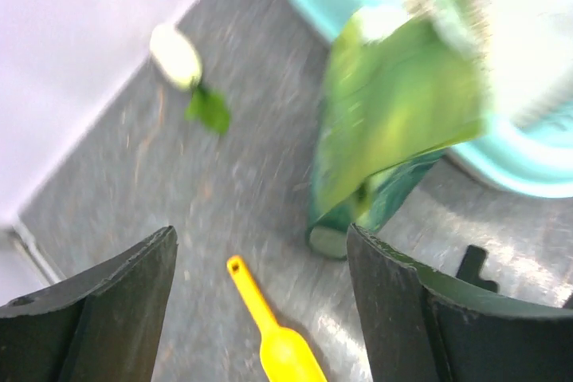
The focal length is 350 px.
<question>If you want to line up with the scoop, is it a left or a right move? Reply in plain English.</question>
<answer>Relative to my fingers, the scoop is on my right.</answer>
<question>how far in front of the tool tip is the scoop, along the approach
Use cm. Reply in plain English.</question>
<answer>The approach depth from the fingertips to the scoop is about 2 centimetres.</answer>
<question>How far does the hand need to go straight ahead to be even with the handle in cm? Reply in plain English.</question>
<answer>The handle lies ahead of the gripper tips, along the gripper axis, by 9 centimetres.</answer>
<question>Where is the handle left-right relative to the gripper fingers, and how far in cm? Reply in plain English.</question>
<answer>Seen from the wrist camera, the handle is offset from the fingertips by 1 centimetre left.</answer>
